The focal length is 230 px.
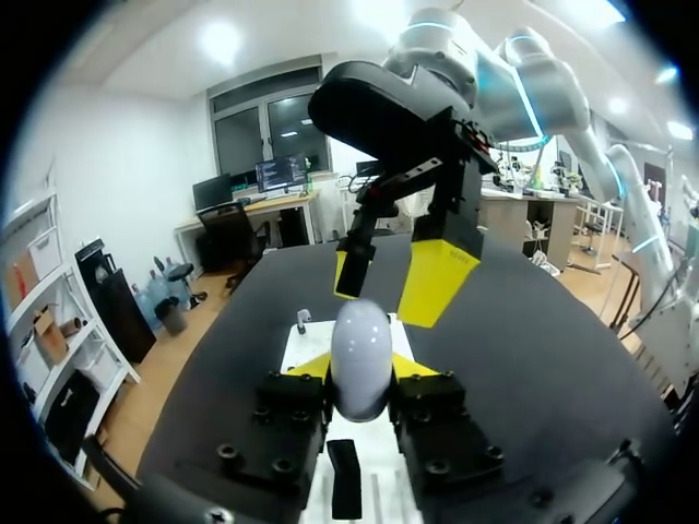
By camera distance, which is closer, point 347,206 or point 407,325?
point 407,325

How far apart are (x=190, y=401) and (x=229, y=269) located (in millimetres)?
2700

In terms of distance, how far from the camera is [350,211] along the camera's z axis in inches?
91.38

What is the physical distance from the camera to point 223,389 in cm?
22.2

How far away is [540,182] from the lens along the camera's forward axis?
4.103 feet

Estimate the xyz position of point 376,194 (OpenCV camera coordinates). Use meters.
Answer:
(0.014, -0.061, 0.187)

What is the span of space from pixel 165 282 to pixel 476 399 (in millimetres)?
2389

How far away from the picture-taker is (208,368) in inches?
9.94

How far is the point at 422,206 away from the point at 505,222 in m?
0.646

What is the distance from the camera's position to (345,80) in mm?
103

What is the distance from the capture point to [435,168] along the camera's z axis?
0.446ft

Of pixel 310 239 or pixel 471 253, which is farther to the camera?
pixel 310 239

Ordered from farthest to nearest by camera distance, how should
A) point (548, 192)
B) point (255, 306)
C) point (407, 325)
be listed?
1. point (548, 192)
2. point (255, 306)
3. point (407, 325)

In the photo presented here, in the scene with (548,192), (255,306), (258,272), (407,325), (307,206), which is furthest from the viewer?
(307,206)

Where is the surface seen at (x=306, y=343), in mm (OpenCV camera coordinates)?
(-71, 102, 289)

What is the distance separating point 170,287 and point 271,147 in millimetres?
2048

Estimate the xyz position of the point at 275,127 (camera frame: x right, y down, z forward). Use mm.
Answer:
(-1076, -1790, 2408)

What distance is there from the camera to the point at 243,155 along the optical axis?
8.308 ft

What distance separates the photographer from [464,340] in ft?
0.871

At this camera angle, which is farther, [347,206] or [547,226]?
[347,206]

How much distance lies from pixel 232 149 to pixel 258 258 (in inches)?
75.24

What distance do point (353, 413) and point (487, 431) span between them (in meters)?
0.165

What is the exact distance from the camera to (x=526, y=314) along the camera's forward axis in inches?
10.97
